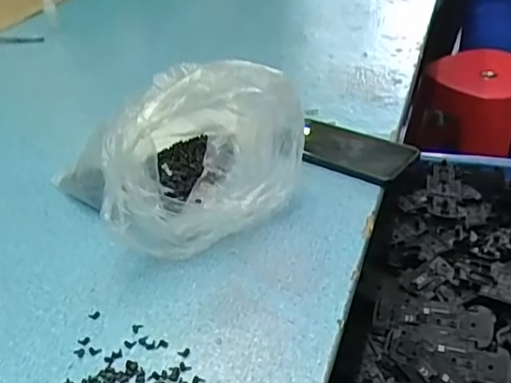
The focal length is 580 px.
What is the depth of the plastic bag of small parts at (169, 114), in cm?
55.6
